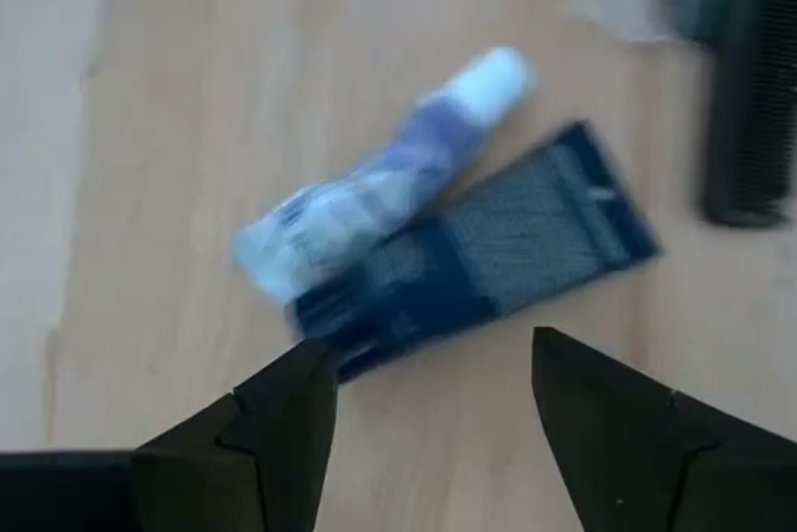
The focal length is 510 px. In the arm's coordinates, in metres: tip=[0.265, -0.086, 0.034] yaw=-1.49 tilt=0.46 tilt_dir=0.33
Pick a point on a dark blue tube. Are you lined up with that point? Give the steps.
Dark blue tube: pixel (482, 252)
Spot straight below the gripper: (435, 338)
Error right in the image ~ 0.013 m
Error up in the image ~ 0.023 m
Image right, in the arm's axes = (cos(yaw), sin(yaw)) = (cos(-1.49), sin(-1.49)) = (0.081, -0.997)
Image up, in the arm's axes = (-sin(yaw), cos(yaw)) = (0.997, 0.081)
Move = error right * image right + error up * image up = 0.013 * (0.081, -0.997) + 0.023 * (0.997, 0.081) = (0.024, -0.011) m
New position = tip + move = (0.265, -0.086) + (0.024, -0.011) = (0.289, -0.097) m
Distance to move = sqrt(0.024**2 + (-0.011)**2) = 0.026 m
Lined up (within 0.02 m)? 0.026 >= 0.02, so no
